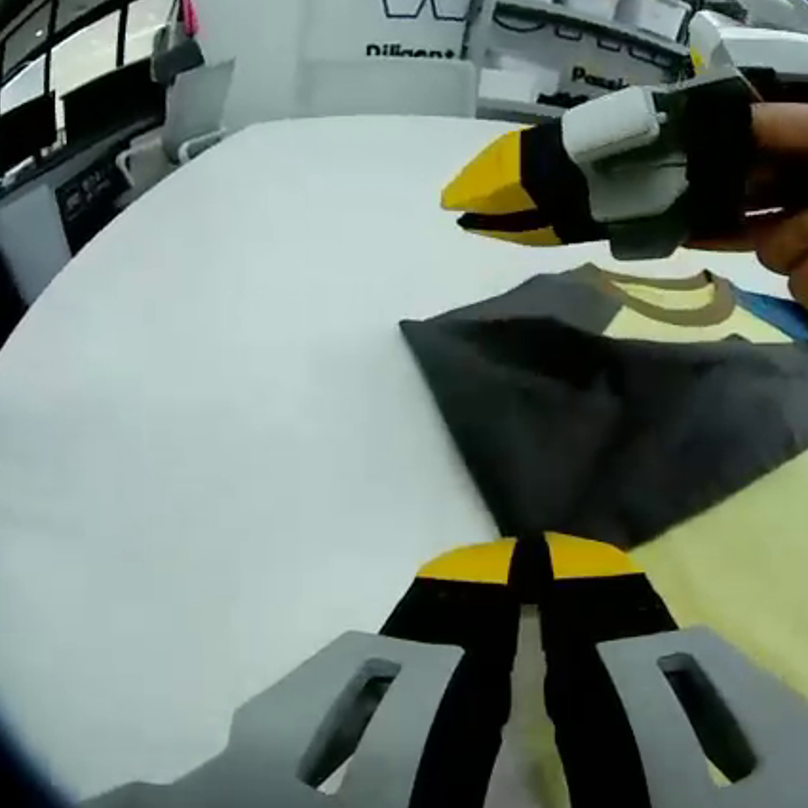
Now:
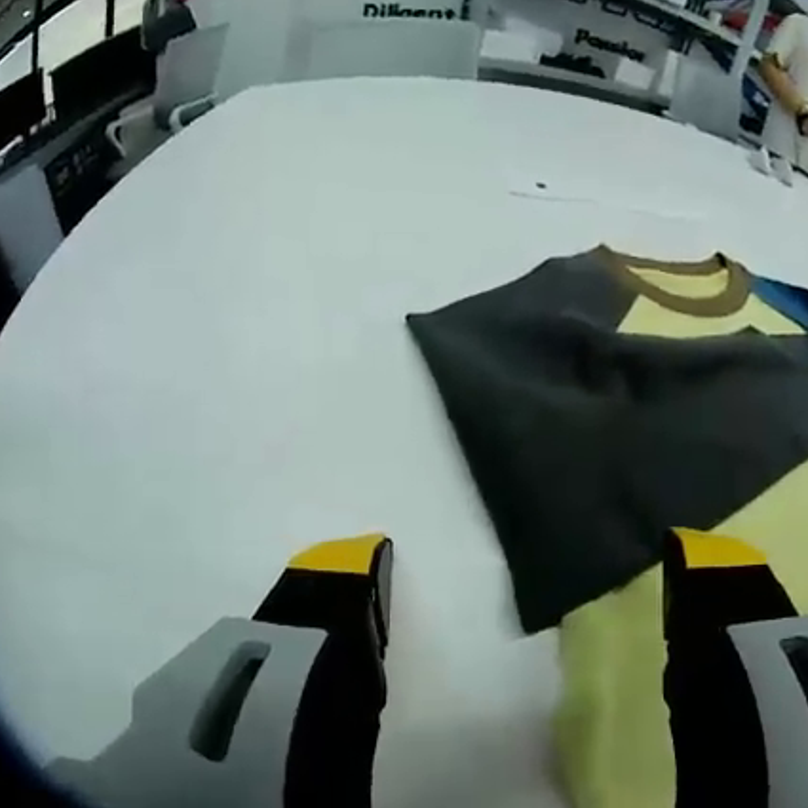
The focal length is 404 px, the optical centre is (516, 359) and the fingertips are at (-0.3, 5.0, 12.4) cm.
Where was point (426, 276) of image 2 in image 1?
[417, 291]
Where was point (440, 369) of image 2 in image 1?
[432, 370]
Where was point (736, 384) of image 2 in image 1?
[722, 385]
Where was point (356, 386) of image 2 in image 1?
[351, 384]
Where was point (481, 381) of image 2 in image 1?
[473, 381]
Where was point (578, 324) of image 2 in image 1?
[566, 331]
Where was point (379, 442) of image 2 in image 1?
[371, 433]
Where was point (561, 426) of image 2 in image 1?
[548, 420]
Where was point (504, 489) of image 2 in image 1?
[498, 480]
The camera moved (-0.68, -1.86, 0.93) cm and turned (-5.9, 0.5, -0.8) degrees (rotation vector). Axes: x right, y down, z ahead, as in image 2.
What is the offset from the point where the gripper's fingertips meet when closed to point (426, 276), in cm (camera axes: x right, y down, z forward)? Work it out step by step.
In image 1: (417, 291)
Lens distortion: small
Without the rotation = (417, 291) rotated by (5.9, -0.5, 0.8) degrees = (412, 246)
Shift in y = 246 - 276 = -30 px
Pixels from centre = 246 - 359 = -113 px
Depth = (focal length × move down - pixels from centre × move ahead) / shift = (404 × (-1.86) - (-113) × 0.93) / (-30) = (-751.44 - (-105.09)) / (-30) = -646.35 / (-30) = 21.5 cm
Right of the camera ≈ -4.9 cm
Down from the camera ≈ -4.6 cm
From the fingertips = (right, down, depth) - fingertips = (-4.9, -4.6, 21.5) - (-0.3, 5.0, 12.4) = (-4.6, -9.6, 9.1) cm
Between the fingers? no
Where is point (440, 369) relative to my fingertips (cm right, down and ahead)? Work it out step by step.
In image 1: (432, 370)
Lens distortion: small
Without the rotation = (432, 370) rotated by (5.9, -0.5, 0.8) degrees = (428, 327)
Shift in y = 327 - 369 = -42 px
Pixels from centre = 327 - 359 = -32 px
Depth = (focal length × move down - pixels from centre × move ahead) / shift = (404 × (-1.86) - (-32) × 0.93) / (-42) = (-751.44 - (-29.76)) / (-42) = -721.68 / (-42) = 17.2 cm
Right of the camera = (x - centre x) × depth / focal length = (440 - 516) × 17.2 / 404 = -3.2 cm
Down from the camera = (y - centre y) × depth / focal length = (369 - 359) × 17.2 / 404 = 0.4 cm
From the fingertips = (right, down, depth) - fingertips = (-3.2, 0.4, 17.2) - (-0.3, 5.0, 12.4) = (-2.9, -4.6, 4.8) cm
Between the fingers? no
